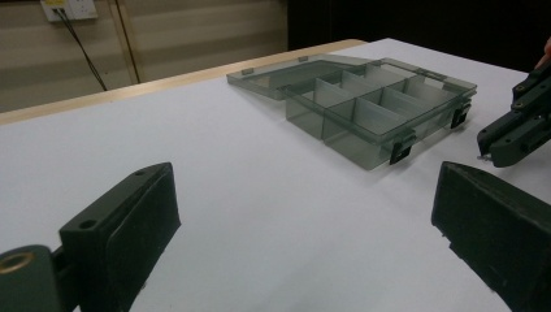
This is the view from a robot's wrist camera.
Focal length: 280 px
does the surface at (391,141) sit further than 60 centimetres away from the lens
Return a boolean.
False

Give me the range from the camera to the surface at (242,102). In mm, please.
Around 377 millimetres.

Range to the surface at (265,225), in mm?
Estimated at 214 millimetres.

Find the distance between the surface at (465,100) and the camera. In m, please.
Approximately 0.319 metres.

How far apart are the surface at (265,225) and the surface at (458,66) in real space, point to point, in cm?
Somewhere around 49.9 centimetres.

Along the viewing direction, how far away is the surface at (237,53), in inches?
The depth is 68.6 inches.

